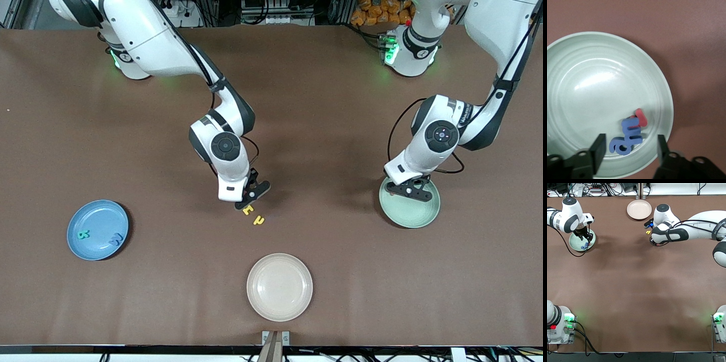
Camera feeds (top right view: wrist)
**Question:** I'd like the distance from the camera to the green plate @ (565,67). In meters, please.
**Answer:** 0.202m

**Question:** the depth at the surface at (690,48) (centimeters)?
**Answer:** 18.6cm

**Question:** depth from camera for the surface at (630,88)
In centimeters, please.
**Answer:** 19.9cm

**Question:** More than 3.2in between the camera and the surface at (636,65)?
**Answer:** yes

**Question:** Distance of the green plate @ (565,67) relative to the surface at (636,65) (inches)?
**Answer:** 3.9in

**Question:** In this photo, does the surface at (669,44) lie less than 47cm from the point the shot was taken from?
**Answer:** yes

